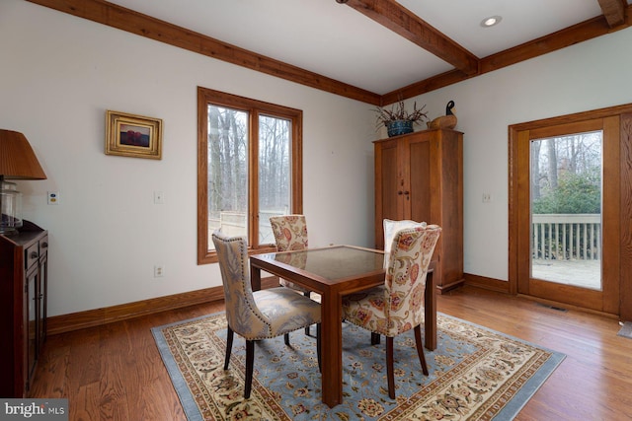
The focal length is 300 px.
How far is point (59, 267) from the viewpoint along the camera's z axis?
8.08 feet

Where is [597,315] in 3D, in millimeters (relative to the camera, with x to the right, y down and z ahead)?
(2683, 996, 2809)

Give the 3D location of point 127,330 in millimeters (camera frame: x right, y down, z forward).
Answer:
(-1608, 1029, 2521)

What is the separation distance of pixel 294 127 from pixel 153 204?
198cm

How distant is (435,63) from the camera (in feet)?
12.1

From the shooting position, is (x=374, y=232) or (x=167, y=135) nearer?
(x=167, y=135)

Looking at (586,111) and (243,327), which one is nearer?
(243,327)

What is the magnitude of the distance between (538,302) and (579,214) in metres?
1.00

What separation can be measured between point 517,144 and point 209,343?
149 inches

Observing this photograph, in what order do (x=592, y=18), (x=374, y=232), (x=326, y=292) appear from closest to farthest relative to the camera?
(x=326, y=292), (x=592, y=18), (x=374, y=232)

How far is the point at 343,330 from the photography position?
8.30 feet

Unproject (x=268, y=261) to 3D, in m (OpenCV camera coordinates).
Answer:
(-0.34, 0.37, 2.11)

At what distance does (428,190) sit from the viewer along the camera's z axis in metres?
3.63

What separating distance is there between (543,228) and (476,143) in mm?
1252

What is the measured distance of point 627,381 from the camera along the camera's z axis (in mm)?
1785

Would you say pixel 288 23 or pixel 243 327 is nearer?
pixel 243 327

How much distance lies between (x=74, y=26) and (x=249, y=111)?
168 centimetres

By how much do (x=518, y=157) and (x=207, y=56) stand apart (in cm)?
365

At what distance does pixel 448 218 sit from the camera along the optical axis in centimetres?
361

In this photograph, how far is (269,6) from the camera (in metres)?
2.58

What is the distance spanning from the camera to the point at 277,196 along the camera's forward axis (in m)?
3.87

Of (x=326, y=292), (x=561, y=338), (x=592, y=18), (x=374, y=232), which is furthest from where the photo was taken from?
(x=374, y=232)

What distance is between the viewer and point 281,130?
12.8ft
